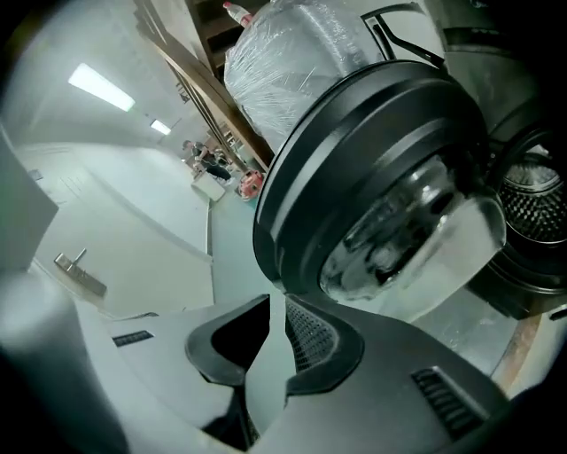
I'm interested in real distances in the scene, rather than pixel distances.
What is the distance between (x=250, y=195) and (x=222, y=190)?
7.858ft

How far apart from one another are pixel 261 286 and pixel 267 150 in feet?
3.76

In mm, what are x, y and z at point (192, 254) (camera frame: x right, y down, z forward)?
(-984, 297, 1297)

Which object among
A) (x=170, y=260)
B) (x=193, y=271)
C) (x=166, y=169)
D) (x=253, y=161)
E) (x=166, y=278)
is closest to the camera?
(x=166, y=278)

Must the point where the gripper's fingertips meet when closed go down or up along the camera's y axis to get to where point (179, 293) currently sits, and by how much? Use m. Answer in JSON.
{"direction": "down", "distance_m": 0.487}

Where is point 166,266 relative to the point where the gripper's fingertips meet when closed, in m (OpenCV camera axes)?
(-1.011, 0.285, 0.826)

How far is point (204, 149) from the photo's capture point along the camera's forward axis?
8.606 ft

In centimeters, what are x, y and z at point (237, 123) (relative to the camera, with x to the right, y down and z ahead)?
(-36.3, -84.8, 90.1)

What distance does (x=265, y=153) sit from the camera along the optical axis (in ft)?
3.66

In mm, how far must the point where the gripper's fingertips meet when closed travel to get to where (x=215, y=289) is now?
1369

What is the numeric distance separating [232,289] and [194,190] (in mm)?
2706

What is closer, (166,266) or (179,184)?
(166,266)

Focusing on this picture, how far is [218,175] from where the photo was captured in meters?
3.16

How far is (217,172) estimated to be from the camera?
10.157 feet

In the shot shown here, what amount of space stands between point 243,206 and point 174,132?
3.66 metres

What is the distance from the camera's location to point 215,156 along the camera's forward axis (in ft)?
9.64

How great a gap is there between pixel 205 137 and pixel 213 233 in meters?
3.67

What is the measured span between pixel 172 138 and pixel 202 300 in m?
4.58

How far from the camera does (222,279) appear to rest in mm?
1212

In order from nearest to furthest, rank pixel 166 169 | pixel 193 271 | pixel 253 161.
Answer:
pixel 193 271 → pixel 253 161 → pixel 166 169

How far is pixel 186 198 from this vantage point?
219.0 centimetres

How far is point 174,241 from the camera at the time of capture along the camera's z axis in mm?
1184

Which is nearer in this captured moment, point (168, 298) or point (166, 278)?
point (168, 298)

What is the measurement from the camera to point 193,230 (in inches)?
67.55

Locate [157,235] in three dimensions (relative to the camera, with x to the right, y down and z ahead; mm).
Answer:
(-1250, 75, 1050)

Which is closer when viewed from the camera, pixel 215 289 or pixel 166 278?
pixel 166 278
